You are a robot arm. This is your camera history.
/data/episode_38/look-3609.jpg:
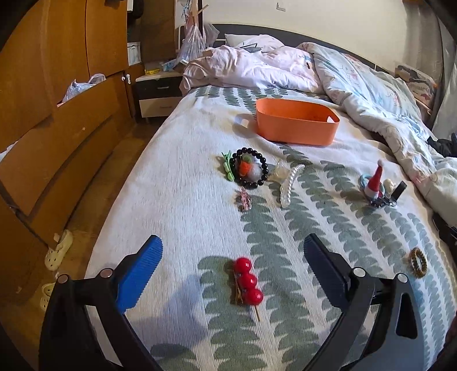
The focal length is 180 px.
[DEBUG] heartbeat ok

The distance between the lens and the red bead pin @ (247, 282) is 154 mm.
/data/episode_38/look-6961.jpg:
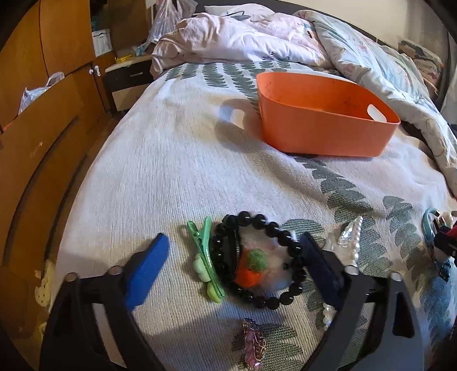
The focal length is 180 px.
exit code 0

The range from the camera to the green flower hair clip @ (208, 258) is 107 mm.
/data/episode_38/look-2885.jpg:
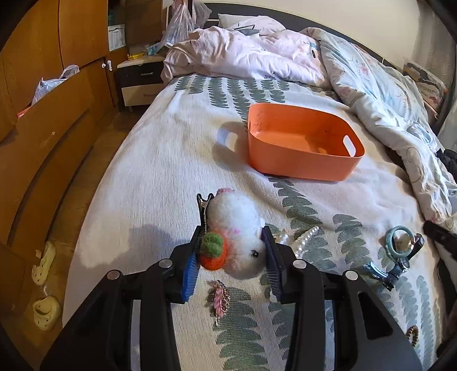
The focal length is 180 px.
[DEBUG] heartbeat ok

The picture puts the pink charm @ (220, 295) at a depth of 154 mm.
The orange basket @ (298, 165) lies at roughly 243 mm from the camera.
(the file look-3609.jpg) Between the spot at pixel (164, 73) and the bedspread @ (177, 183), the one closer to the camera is the bedspread @ (177, 183).
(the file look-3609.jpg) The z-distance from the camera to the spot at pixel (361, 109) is 519 mm.
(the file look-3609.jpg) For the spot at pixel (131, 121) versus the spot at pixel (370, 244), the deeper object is the spot at pixel (131, 121).
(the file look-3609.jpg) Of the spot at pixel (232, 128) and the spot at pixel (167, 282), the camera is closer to the spot at pixel (167, 282).
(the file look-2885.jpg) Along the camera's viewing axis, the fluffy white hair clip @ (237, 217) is 101 mm out.
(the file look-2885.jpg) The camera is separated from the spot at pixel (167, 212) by 210 mm.
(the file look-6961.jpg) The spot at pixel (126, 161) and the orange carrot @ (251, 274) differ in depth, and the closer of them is the orange carrot @ (251, 274).
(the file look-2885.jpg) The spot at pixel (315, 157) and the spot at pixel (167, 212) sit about 206 mm from each other.
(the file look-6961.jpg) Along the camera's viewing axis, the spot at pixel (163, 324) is 85 mm out.
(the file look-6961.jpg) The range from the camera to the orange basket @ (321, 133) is 165 mm.
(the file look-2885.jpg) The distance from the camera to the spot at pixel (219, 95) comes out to 446 mm.
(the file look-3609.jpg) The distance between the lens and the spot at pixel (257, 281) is 168 mm.
